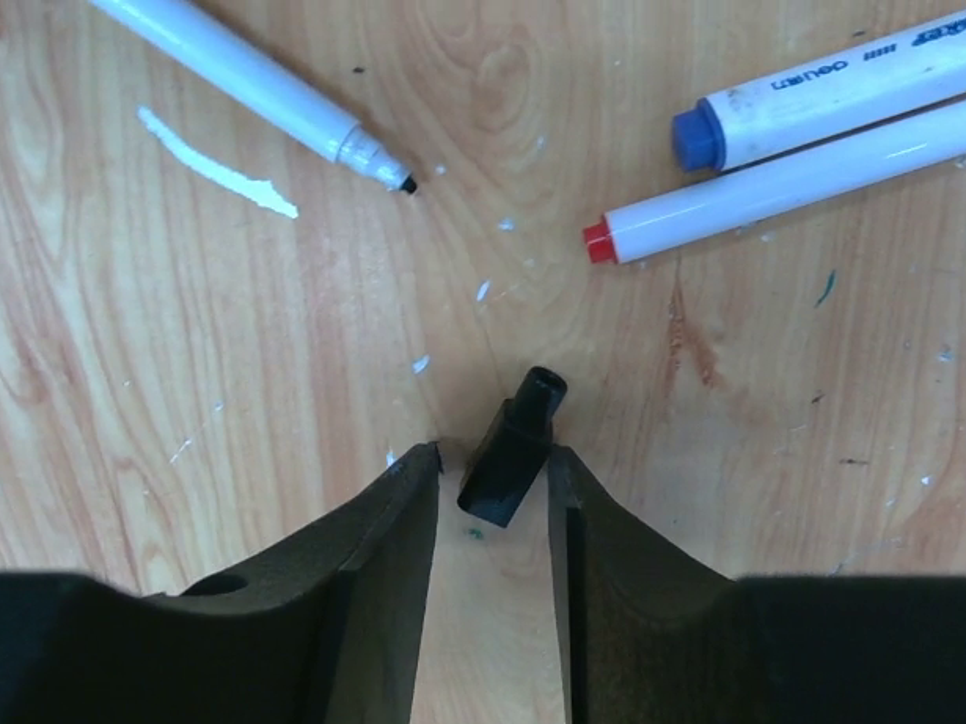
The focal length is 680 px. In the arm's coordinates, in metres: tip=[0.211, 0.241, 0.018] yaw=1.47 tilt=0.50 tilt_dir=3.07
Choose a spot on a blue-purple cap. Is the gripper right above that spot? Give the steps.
Blue-purple cap: pixel (698, 132)
Going straight down, the gripper lands at: (491, 461)
Error right in the image: about 0.037 m
Error up in the image: about 0.069 m
Image right, in the arm's axes = (cos(yaw), sin(yaw)) = (cos(1.47), sin(1.47)) = (0.101, 0.995)
Image up, in the arm's axes = (-sin(yaw), cos(yaw)) = (-0.995, 0.101)
Move = error right * image right + error up * image up = 0.037 * (0.101, 0.995) + 0.069 * (-0.995, 0.101) = (-0.065, 0.044) m
Target = tip + move = (0.211, 0.241) + (-0.065, 0.044) = (0.146, 0.285) m
Length of the move = sqrt((-0.065)^2 + 0.044^2) = 0.078 m
Lined up (within 0.02 m)? 0.078 >= 0.02, so no
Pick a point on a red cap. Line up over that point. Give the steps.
Red cap: pixel (596, 234)
Going straight down, the gripper lands at: (491, 461)
Error right in the image: about 0.021 m
Error up in the image: about 0.051 m
Image right, in the arm's axes = (cos(yaw), sin(yaw)) = (cos(1.47), sin(1.47)) = (0.101, 0.995)
Image up, in the arm's axes = (-sin(yaw), cos(yaw)) = (-0.995, 0.101)
Move = error right * image right + error up * image up = 0.021 * (0.101, 0.995) + 0.051 * (-0.995, 0.101) = (-0.049, 0.026) m
Target = tip + move = (0.211, 0.241) + (-0.049, 0.026) = (0.162, 0.267) m
Length of the move = sqrt((-0.049)^2 + 0.026^2) = 0.055 m
Lined up before moving (within 0.02 m)? 0.055 >= 0.02, so no
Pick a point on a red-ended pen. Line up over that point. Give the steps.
Red-ended pen: pixel (924, 140)
Going straight down, the gripper lands at: (491, 461)
Error right in the image: about 0.077 m
Error up in the image: about 0.068 m
Image right, in the arm's axes = (cos(yaw), sin(yaw)) = (cos(1.47), sin(1.47)) = (0.101, 0.995)
Image up, in the arm's axes = (-sin(yaw), cos(yaw)) = (-0.995, 0.101)
Move = error right * image right + error up * image up = 0.077 * (0.101, 0.995) + 0.068 * (-0.995, 0.101) = (-0.060, 0.083) m
Target = tip + move = (0.211, 0.241) + (-0.060, 0.083) = (0.151, 0.324) m
Length of the move = sqrt((-0.060)^2 + 0.083^2) = 0.102 m
Lined up before moving (within 0.02 m)? 0.102 >= 0.02, so no
